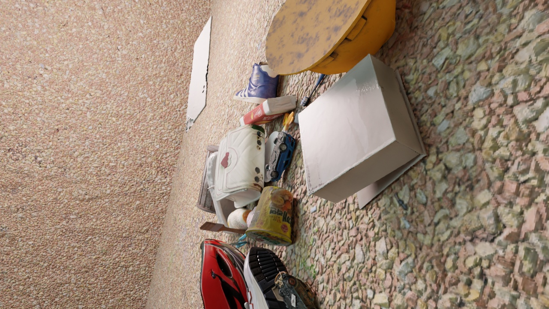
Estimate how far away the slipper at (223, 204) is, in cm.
114.0
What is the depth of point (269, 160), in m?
1.02
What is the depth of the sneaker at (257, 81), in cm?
115.9
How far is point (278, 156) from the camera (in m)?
0.90
